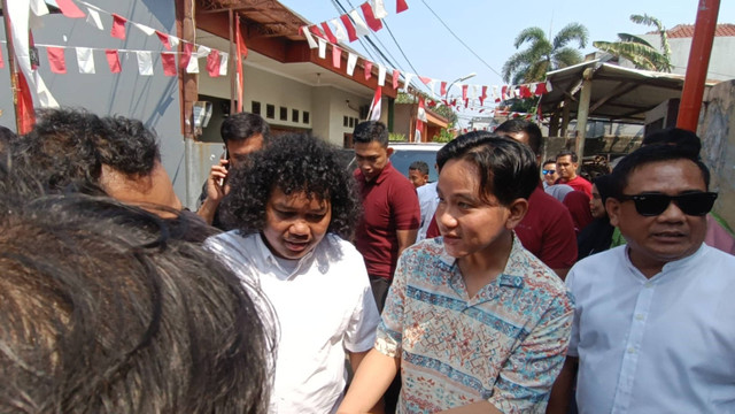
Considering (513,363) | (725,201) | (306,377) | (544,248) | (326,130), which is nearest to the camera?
(513,363)

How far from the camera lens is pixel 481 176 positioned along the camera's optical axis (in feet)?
3.81

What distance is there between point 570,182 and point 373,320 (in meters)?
4.08

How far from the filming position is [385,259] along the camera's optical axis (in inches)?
112

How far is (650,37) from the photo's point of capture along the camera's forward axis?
2514 cm

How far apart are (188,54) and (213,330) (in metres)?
5.93

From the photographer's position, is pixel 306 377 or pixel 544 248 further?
pixel 544 248

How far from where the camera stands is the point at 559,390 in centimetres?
146

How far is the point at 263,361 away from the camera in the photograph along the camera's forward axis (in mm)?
580

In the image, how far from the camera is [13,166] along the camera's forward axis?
0.67 m

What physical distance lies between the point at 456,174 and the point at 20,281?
1002mm

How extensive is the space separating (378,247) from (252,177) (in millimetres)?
1459

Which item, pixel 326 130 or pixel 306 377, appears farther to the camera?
pixel 326 130

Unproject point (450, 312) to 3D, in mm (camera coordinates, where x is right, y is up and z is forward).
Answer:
(243, -307, 1199)

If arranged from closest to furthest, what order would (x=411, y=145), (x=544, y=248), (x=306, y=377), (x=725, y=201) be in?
(x=306, y=377) < (x=544, y=248) < (x=725, y=201) < (x=411, y=145)

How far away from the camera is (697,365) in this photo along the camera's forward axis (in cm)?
122

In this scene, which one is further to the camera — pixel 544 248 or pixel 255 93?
pixel 255 93

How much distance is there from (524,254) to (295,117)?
11301 millimetres

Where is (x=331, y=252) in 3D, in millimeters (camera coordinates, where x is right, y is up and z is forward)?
(-133, -167, 1509)

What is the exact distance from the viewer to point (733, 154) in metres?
2.77

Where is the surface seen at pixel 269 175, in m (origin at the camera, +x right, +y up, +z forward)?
(-0.36, 0.12, 1.51)

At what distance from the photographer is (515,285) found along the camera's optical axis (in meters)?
1.13

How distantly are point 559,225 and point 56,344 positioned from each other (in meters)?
2.14
